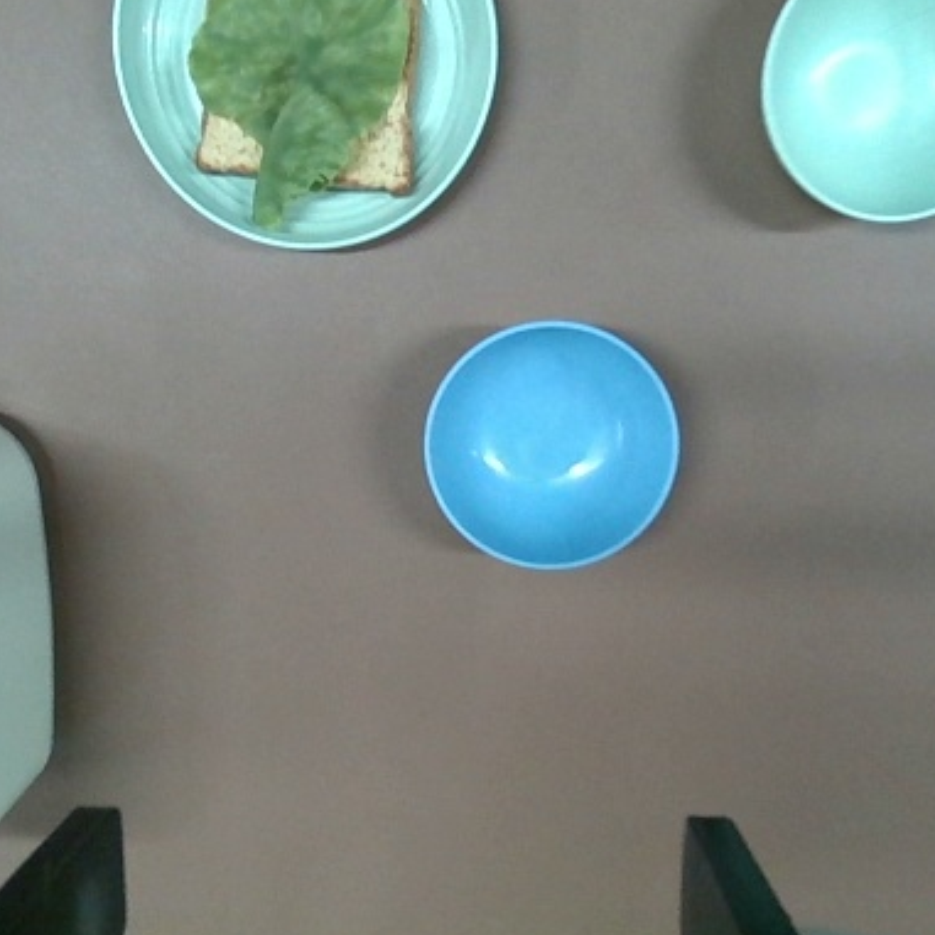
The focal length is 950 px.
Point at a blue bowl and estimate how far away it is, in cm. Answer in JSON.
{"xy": [550, 430], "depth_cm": 55.4}
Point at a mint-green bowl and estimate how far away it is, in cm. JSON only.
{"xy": [906, 69], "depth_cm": 49.3}
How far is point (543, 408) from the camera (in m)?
0.551
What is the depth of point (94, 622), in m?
0.601
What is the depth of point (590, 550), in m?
0.531
